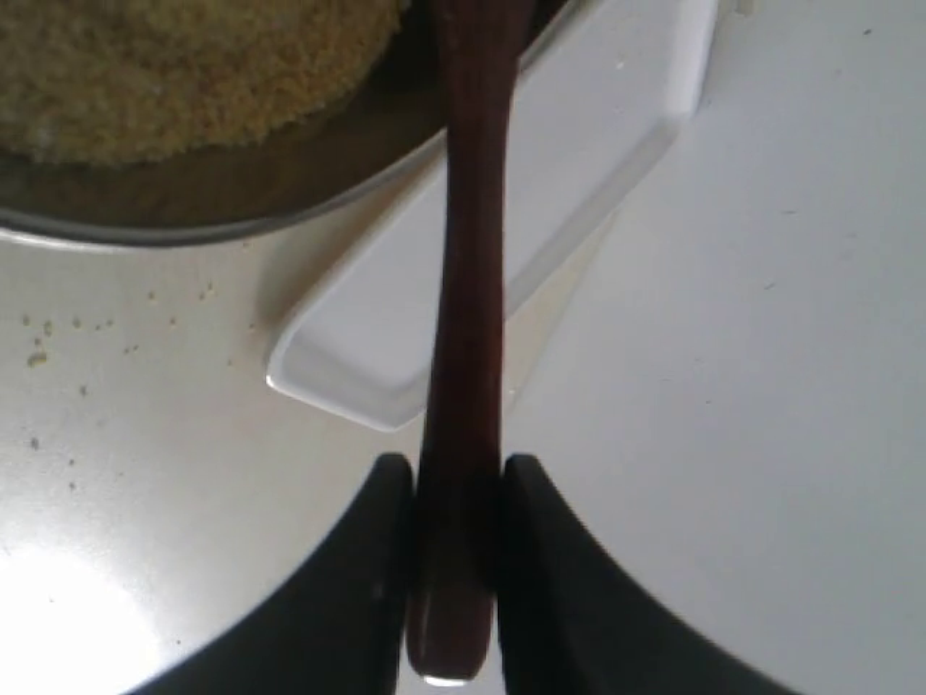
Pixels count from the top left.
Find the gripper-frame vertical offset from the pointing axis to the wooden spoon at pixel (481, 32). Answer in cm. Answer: The gripper should go 7.4cm up.
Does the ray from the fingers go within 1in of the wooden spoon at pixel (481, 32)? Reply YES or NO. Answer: NO
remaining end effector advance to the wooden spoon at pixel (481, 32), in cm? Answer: 1.1cm in the pointing direction.
